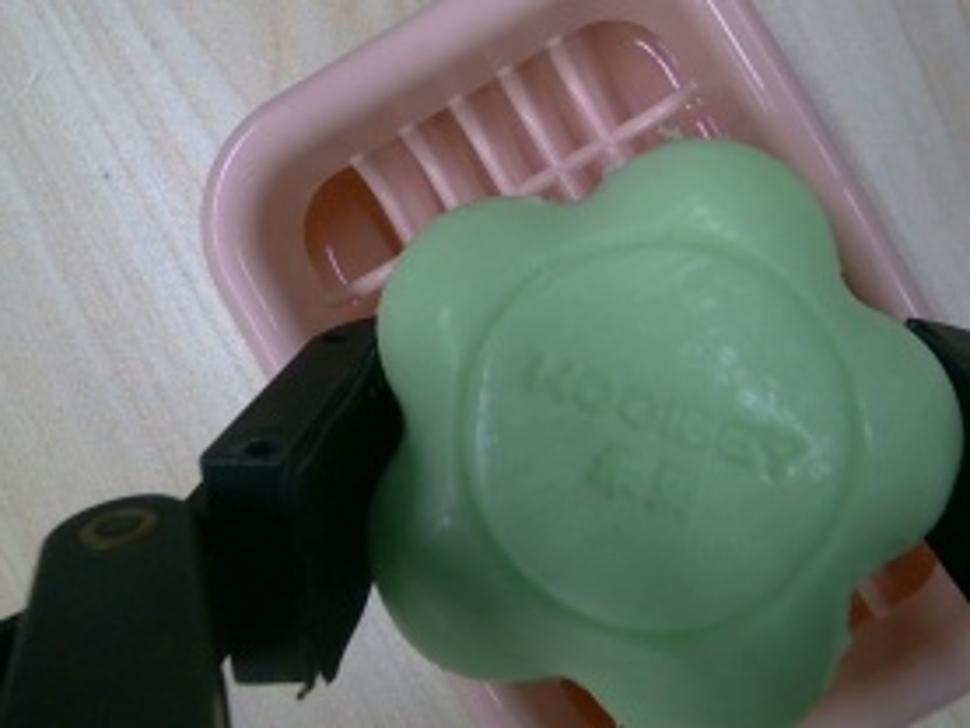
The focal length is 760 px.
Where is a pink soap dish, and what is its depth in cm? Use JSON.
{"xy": [597, 54], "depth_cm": 12.2}
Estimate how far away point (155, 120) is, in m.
0.140
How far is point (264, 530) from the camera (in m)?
0.065
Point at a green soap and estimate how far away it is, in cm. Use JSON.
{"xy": [681, 456], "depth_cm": 6.9}
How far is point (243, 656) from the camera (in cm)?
6.8
